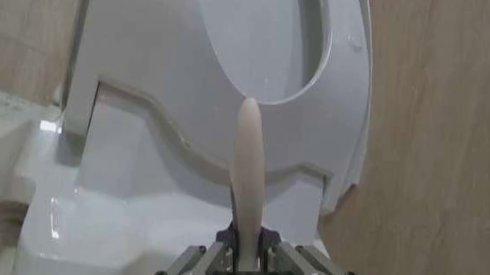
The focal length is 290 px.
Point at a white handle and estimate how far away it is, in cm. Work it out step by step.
Location: (246, 164)
Endpoints: (231, 185), (264, 185)
Size in the image = 264 - 231 = 33 px
Real size ≈ 2.1 cm
Distance = focal length · real size / size in the image = 290 · 2.1 / 33 = 18.5 cm
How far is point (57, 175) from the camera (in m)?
0.30
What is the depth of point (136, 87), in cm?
30.2
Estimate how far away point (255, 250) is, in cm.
17.9
